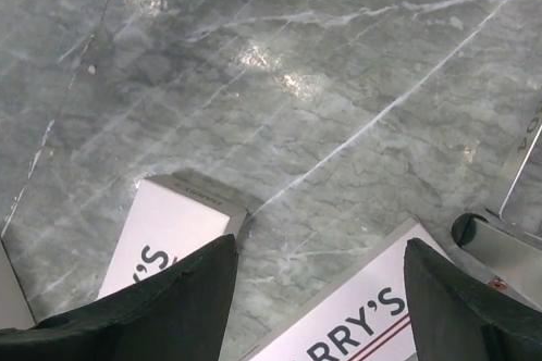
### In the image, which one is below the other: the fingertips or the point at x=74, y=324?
the point at x=74, y=324

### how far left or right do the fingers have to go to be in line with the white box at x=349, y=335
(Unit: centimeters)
right: 1.5

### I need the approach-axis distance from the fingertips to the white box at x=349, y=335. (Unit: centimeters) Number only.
1.2

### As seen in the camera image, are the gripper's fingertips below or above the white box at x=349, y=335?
above

